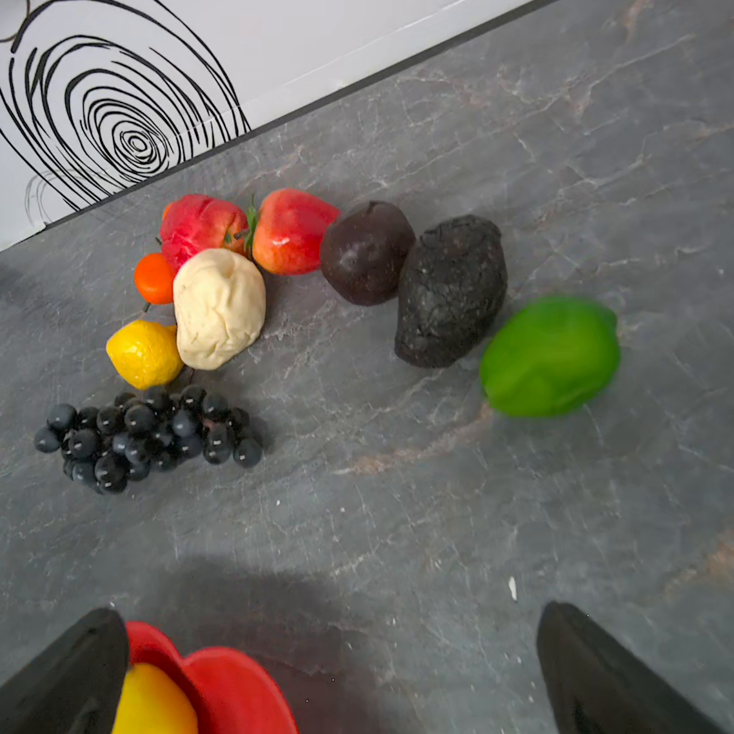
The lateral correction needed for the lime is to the right.
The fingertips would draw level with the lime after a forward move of 115 millimetres.
